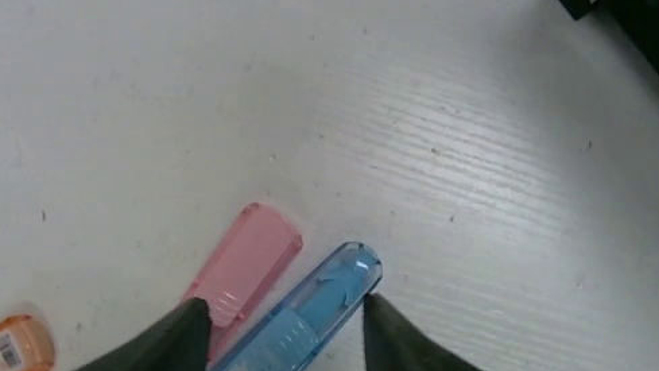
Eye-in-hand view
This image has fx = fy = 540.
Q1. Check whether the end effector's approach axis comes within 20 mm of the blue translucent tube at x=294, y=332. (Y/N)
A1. N

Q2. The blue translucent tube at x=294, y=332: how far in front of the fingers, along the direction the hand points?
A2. 1.8 cm along the approach axis.

